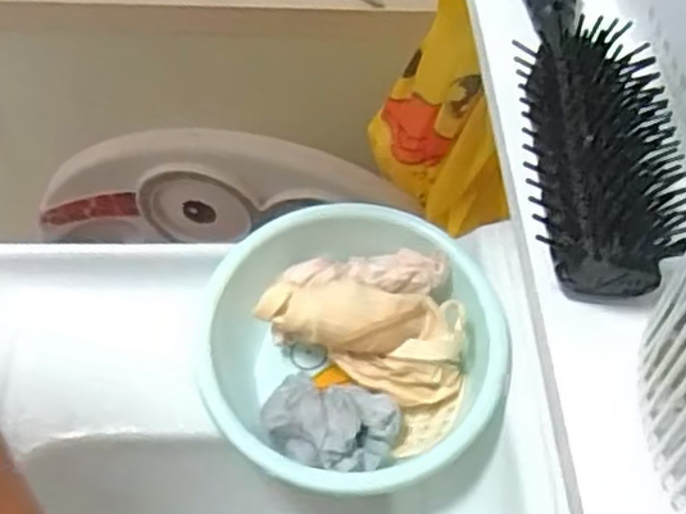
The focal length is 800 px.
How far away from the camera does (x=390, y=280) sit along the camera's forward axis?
64.3 centimetres

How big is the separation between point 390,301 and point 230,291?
13.5 centimetres

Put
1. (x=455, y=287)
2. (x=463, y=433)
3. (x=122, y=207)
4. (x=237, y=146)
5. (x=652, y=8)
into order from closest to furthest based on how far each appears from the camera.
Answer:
(x=652, y=8)
(x=463, y=433)
(x=455, y=287)
(x=237, y=146)
(x=122, y=207)

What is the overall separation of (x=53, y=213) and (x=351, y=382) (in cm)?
40.6

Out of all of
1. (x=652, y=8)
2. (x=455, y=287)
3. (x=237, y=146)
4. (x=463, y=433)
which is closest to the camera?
(x=652, y=8)

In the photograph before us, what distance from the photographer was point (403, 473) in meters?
0.55

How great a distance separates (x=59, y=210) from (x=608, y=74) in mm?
665

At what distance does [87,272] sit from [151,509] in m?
0.20

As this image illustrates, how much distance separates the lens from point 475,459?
62.3cm

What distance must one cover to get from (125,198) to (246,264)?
0.21m

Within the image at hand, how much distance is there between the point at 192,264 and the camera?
2.215 feet

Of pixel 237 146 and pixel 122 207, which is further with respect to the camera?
pixel 122 207

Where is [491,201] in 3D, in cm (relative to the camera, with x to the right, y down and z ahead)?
(14.5, -5.4, 77.0)

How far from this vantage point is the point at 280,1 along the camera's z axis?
870 mm

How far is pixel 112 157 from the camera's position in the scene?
30.22 inches

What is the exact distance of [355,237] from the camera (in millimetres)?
662

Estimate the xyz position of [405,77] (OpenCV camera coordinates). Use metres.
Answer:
(0.061, -0.174, 0.759)

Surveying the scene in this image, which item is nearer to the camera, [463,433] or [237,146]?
[463,433]

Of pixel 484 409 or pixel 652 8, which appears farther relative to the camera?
pixel 484 409

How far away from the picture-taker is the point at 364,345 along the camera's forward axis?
0.62 meters

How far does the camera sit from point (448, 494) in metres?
0.62

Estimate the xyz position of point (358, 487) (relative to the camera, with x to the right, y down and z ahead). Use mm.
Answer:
(11, 154, 549)

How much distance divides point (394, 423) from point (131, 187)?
1.186 ft
